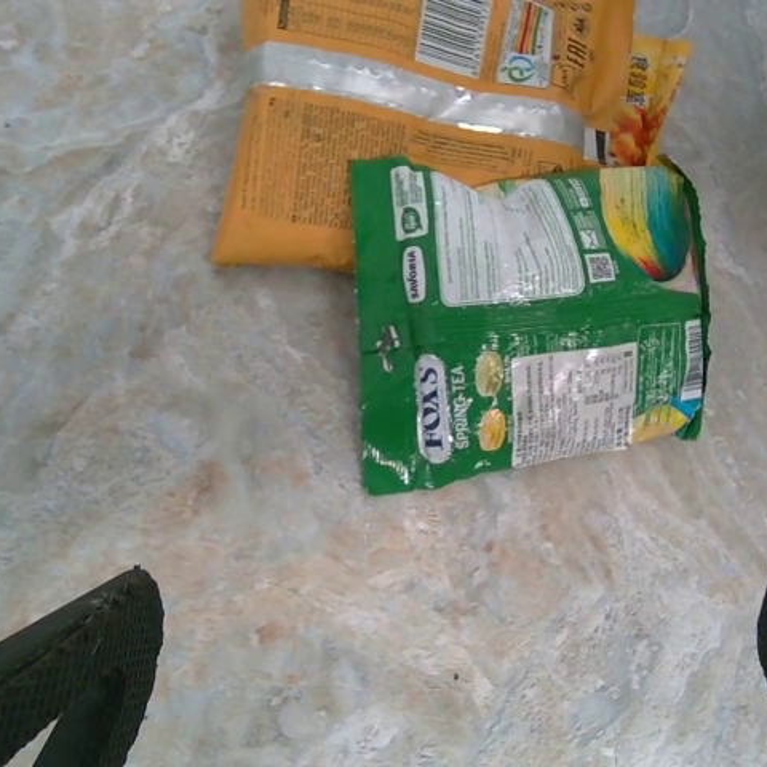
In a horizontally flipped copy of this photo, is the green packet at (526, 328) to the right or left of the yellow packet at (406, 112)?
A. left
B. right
A.
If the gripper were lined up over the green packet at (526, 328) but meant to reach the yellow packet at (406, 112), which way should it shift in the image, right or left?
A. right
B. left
B.
